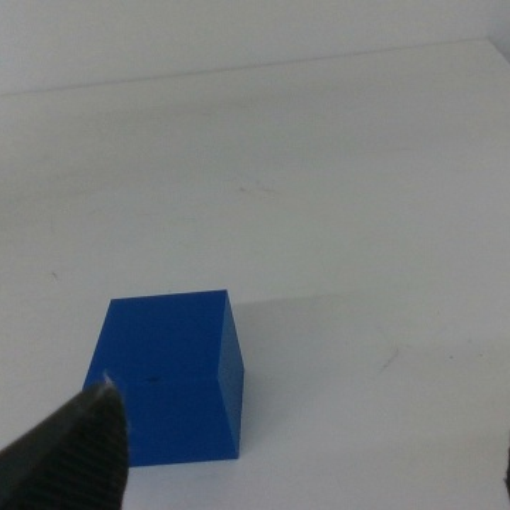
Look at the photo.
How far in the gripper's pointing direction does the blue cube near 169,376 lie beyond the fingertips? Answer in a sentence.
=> The fingertips would draw even with the blue cube near 169,376 after a forward move of 11.1 cm.
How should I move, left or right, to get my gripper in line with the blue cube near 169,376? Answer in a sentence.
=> In this image, the blue cube near 169,376 sits on the gripper's left.
